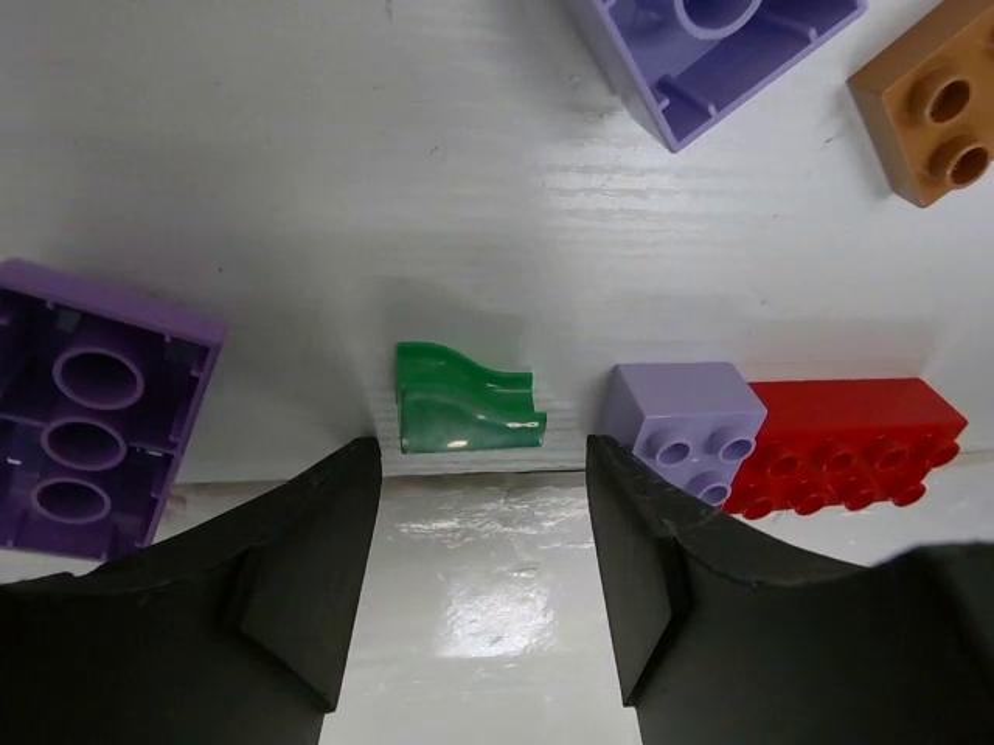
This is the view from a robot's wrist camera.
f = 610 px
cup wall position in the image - Not in this picture.
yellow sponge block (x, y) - Not in view.
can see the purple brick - Yes.
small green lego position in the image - (463,401)
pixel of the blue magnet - Not visible.
